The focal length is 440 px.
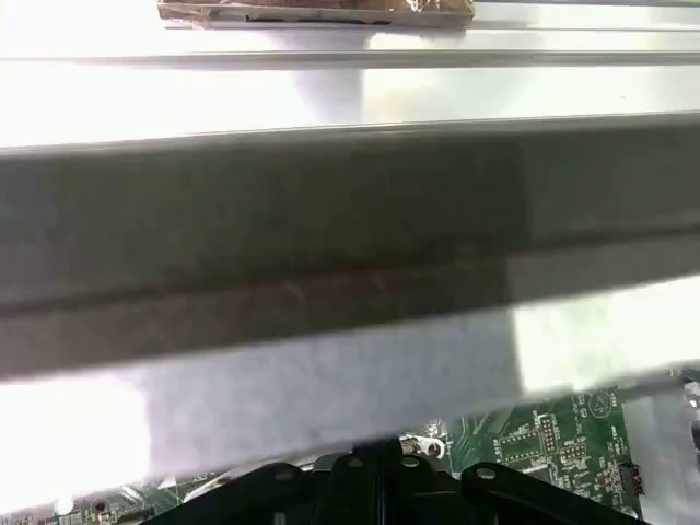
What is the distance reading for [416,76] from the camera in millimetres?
228

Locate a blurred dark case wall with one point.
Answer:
[327, 241]

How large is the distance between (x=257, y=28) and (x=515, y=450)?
0.757 feet

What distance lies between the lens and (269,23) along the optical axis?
0.703ft

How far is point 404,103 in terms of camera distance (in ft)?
0.737

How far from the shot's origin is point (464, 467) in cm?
18.1

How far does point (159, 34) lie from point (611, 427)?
0.916ft

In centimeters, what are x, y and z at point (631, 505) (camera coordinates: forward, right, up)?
(19.5, 12.9, -10.9)

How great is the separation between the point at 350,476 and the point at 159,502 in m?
0.093

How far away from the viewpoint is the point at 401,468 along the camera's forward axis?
0.109m

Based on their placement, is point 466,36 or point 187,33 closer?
point 187,33

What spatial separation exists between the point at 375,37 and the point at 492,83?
6.9 cm

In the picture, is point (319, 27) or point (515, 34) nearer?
point (319, 27)

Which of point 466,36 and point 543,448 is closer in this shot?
point 543,448

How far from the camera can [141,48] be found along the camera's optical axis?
0.653ft

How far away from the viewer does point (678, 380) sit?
0.226m

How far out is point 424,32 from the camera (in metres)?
0.232

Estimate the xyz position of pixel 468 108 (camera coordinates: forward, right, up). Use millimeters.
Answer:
(232, 65, 85)
